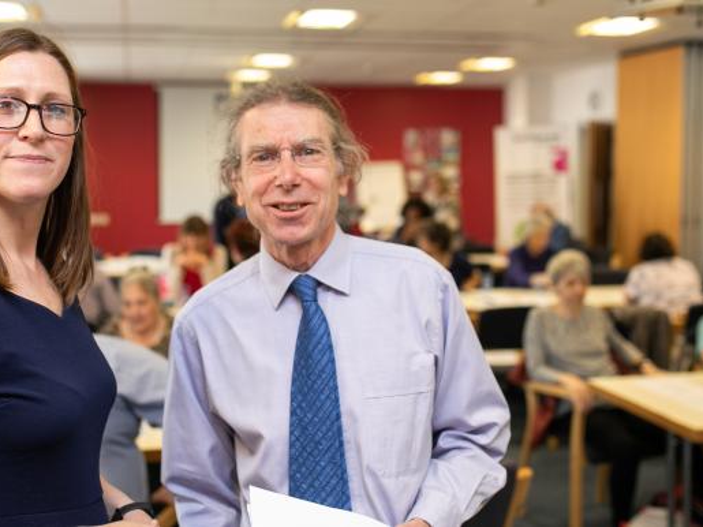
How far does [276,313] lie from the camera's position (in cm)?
166

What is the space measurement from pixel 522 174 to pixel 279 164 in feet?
36.8

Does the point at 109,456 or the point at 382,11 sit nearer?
the point at 109,456

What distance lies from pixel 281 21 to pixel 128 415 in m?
5.79

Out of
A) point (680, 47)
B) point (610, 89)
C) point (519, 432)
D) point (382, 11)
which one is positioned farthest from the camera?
point (610, 89)

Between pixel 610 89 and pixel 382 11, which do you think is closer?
pixel 382 11

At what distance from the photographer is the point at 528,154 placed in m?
12.5

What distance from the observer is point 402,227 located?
9.02 metres

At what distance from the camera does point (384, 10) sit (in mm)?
7717

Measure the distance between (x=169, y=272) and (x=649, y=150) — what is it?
615 cm

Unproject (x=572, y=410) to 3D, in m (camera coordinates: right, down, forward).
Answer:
(1.11, 0.74, 4.73)

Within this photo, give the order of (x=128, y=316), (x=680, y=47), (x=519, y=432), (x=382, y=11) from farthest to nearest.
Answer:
(x=680, y=47) > (x=382, y=11) > (x=519, y=432) > (x=128, y=316)

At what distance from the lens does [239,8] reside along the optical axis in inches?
299

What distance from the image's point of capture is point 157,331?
4.39 metres

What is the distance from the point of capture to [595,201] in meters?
13.1

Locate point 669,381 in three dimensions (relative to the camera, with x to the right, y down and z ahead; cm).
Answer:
(142, 53, 419)

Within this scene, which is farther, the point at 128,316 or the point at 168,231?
the point at 168,231

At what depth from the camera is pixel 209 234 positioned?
7134 mm

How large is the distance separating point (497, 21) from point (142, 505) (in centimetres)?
750

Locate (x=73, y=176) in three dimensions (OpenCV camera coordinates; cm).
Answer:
(-46, -14, 154)

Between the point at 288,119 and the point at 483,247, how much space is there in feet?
33.1

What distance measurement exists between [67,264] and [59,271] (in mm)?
20

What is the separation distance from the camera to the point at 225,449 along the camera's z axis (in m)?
1.67
